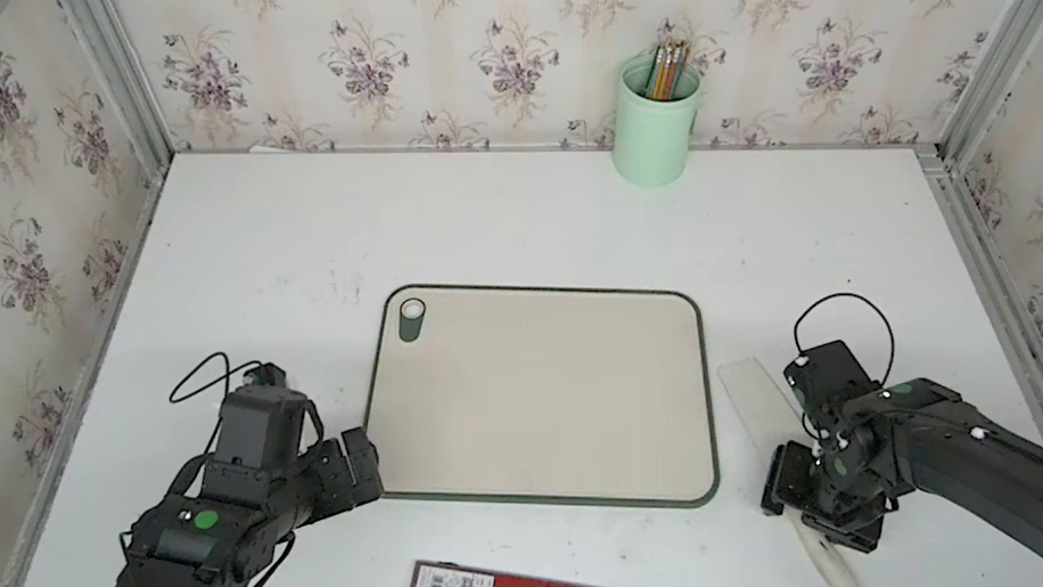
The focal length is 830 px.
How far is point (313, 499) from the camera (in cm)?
71.6
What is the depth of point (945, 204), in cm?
119.9
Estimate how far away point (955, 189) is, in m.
1.249
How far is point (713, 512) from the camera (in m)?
0.886
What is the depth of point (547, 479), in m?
0.911
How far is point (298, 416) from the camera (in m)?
0.663
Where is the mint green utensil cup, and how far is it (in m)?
(653, 136), 1.140 m
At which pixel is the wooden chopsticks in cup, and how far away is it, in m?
(667, 59), 1.106 m
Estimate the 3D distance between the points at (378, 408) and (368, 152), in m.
0.439
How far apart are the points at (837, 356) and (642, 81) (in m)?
0.533
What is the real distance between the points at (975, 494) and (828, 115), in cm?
77.6
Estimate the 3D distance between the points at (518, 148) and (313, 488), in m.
0.664
